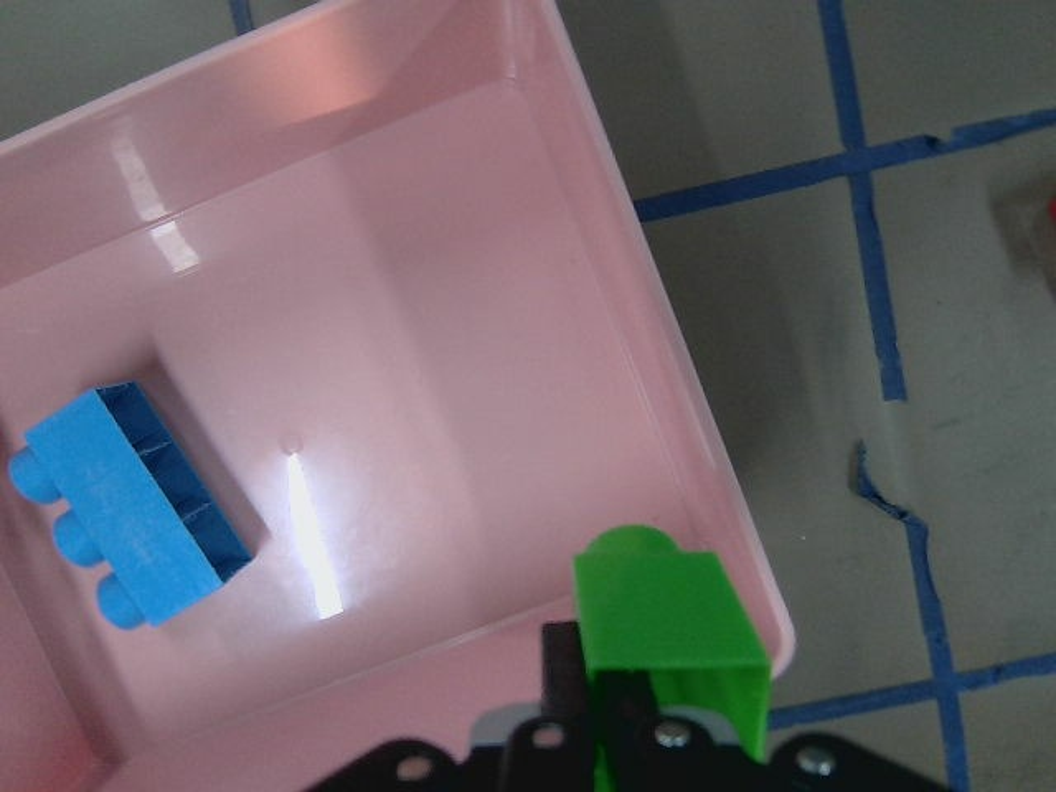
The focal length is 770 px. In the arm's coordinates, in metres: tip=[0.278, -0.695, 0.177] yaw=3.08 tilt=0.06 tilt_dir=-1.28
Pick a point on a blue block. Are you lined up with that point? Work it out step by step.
Blue block: pixel (144, 515)
Going straight down, the gripper lands at: (568, 504)
Gap right in the image: about -0.172 m
Gap up in the image: about 0.006 m
Image right, in the arm's axes = (cos(yaw), sin(yaw)) = (cos(3.08), sin(3.08)) = (-0.998, 0.062)
Image up, in the arm's axes = (-sin(yaw), cos(yaw)) = (-0.062, -0.998)
Move = gap right * image right + gap up * image up = -0.172 * (-0.998, 0.062) + 0.006 * (-0.062, -0.998) = (0.171, -0.017) m
New position = tip + move = (0.278, -0.695) + (0.171, -0.017) = (0.449, -0.712) m
Length of the move = sqrt(0.171^2 + (-0.017)^2) = 0.172 m
Lined up (within 0.02 m)? 0.172 >= 0.02, so no
